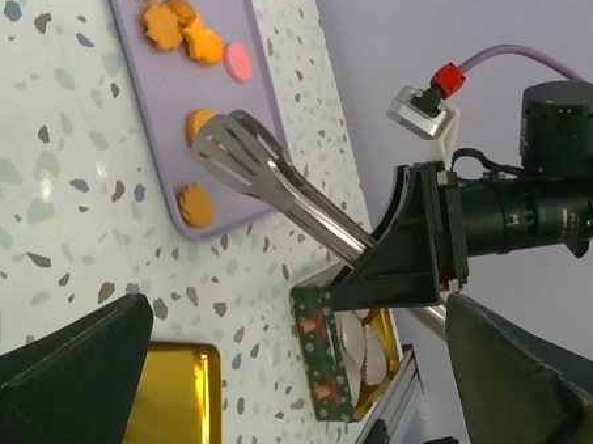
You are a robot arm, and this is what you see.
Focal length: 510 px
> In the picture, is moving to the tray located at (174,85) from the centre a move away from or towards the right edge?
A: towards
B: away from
B
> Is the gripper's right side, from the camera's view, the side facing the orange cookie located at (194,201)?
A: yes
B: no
B
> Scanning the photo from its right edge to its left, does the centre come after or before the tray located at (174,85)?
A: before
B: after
A
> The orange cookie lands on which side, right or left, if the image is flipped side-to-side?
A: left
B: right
B
